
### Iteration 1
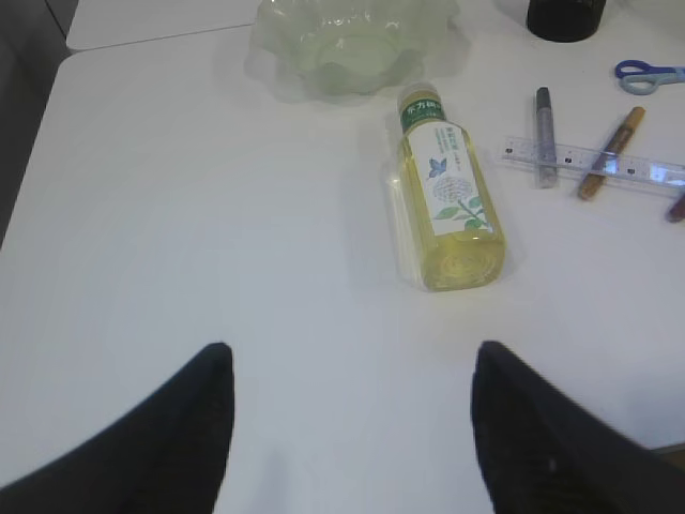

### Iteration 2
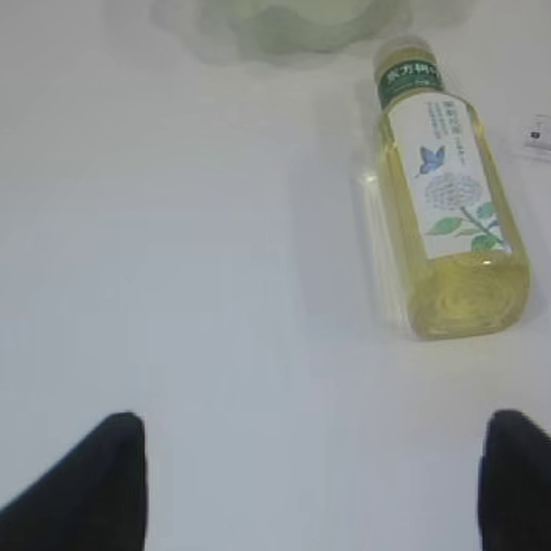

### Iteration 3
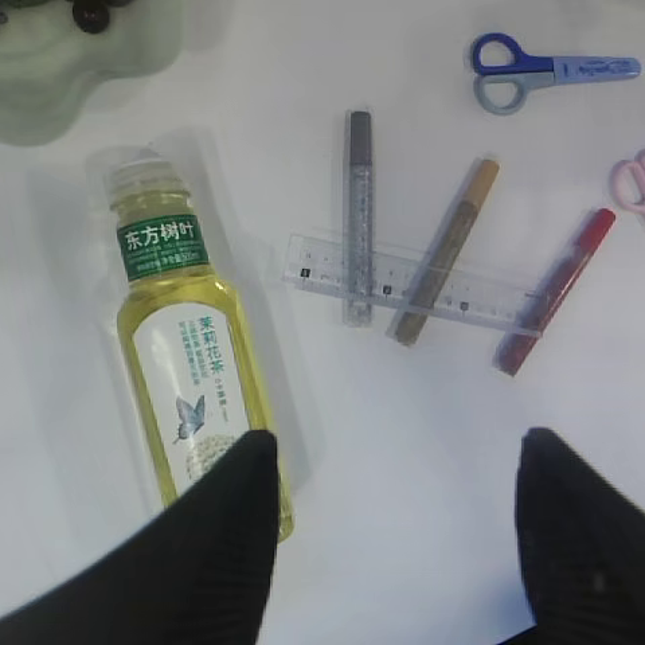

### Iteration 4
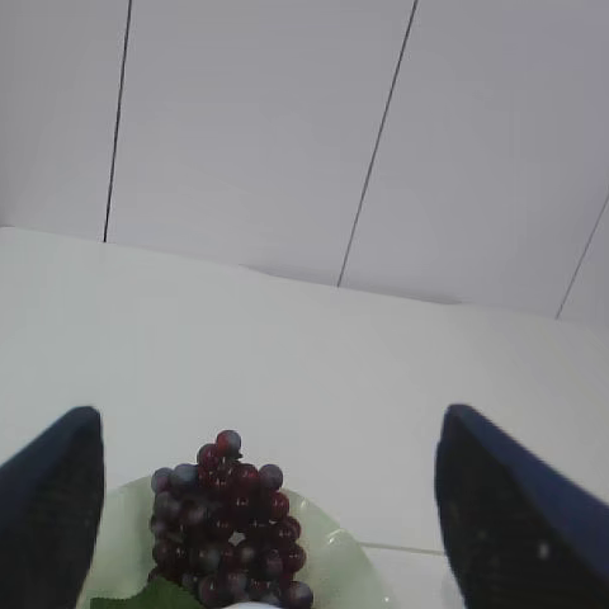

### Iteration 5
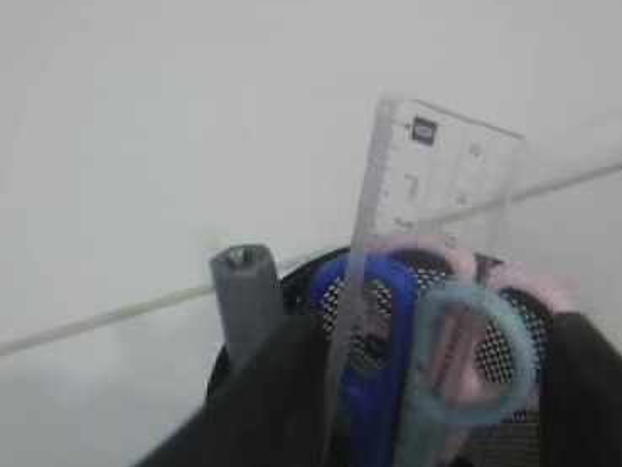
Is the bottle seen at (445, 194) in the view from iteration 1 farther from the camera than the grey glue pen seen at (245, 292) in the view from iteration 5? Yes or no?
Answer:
Yes
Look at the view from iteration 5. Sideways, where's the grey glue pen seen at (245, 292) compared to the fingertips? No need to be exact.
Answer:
0.03 m to the left
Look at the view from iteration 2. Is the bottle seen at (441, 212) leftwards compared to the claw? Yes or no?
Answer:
No
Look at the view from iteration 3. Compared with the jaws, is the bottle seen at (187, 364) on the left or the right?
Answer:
Left
